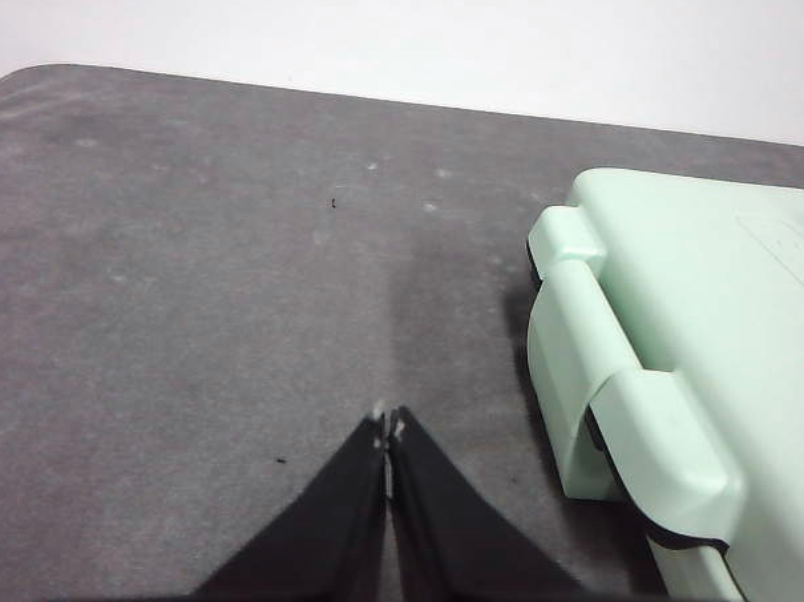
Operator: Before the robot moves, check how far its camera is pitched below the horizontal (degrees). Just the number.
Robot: 35
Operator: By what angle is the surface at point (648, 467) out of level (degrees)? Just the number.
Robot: 75
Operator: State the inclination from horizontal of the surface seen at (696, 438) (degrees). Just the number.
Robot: 10
